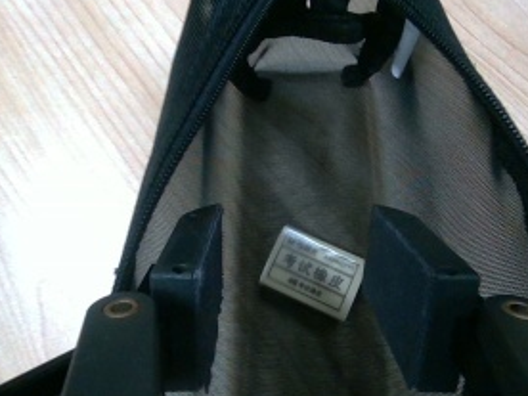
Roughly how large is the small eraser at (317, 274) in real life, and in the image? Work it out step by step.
True size ≈ 3.4 cm
Edges: (270, 253), (356, 291)
Apparent size = √((356 − 270)² + (291 − 253)²) = 94 px
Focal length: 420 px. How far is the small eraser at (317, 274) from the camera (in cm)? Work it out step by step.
Depth = focal length × true size ÷ apparent size = 420 × 3.4 ÷ 94 = 15.2 cm
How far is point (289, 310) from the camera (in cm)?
15.3
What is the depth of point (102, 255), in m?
0.164
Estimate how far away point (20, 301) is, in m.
0.162
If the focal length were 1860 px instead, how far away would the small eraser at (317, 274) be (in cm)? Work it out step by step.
Depth = focal length × true size ÷ apparent size = 1860 × 3.4 ÷ 94 = 67.3 cm
